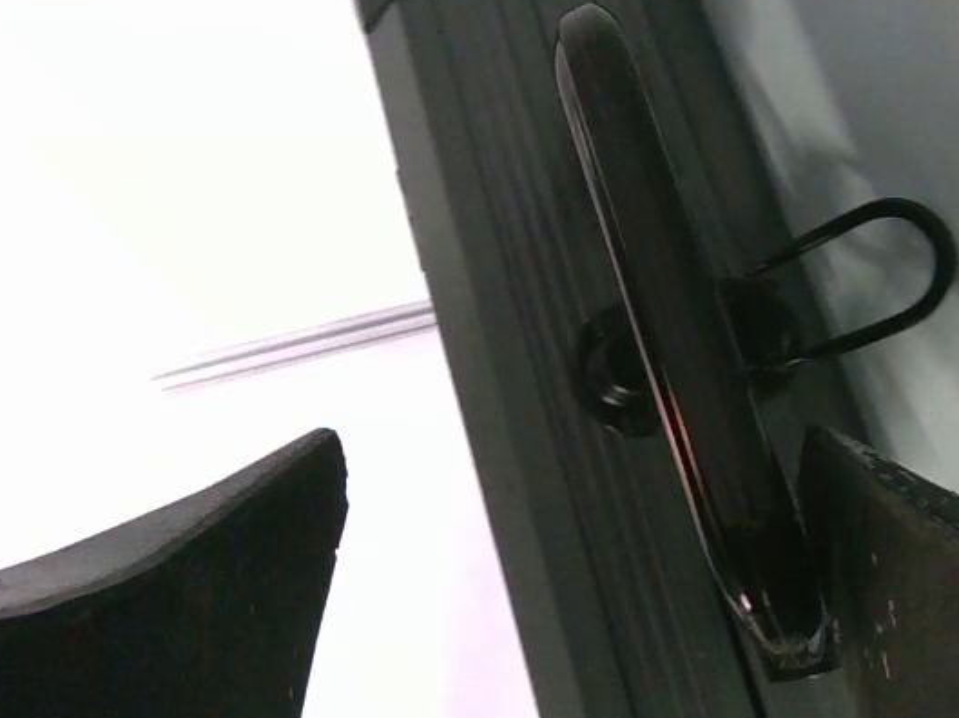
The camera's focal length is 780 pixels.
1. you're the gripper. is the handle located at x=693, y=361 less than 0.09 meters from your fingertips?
Yep.
